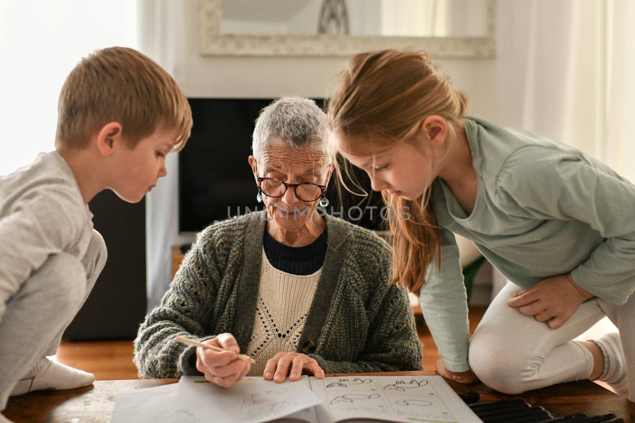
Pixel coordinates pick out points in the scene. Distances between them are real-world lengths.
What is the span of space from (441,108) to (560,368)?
0.53 meters

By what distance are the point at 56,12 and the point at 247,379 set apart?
3043 mm

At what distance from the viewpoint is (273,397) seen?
91cm

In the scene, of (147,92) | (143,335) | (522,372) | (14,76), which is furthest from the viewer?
(14,76)

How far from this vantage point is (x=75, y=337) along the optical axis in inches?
119

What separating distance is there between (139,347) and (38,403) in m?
0.31

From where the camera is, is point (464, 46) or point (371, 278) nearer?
point (371, 278)

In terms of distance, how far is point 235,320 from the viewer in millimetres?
1297

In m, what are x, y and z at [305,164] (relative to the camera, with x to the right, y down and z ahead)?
(-0.03, -0.11, 1.30)

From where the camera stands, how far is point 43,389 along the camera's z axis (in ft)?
3.14

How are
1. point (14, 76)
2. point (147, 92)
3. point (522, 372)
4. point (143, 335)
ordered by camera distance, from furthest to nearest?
point (14, 76) → point (143, 335) → point (522, 372) → point (147, 92)

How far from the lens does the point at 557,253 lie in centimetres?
112

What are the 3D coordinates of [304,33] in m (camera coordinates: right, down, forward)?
(-0.08, -1.09, 3.52)

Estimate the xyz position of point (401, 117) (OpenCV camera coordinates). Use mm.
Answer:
(142, -157, 967)

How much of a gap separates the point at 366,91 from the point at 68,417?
0.70 metres

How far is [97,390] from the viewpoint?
3.20 ft

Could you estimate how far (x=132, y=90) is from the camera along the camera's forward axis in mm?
857

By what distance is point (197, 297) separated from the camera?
50.4 inches

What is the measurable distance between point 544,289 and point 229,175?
2504 mm

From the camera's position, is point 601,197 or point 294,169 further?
point 294,169

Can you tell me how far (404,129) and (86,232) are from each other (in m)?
0.53

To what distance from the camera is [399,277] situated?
123 centimetres

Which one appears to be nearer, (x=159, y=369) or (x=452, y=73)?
(x=159, y=369)
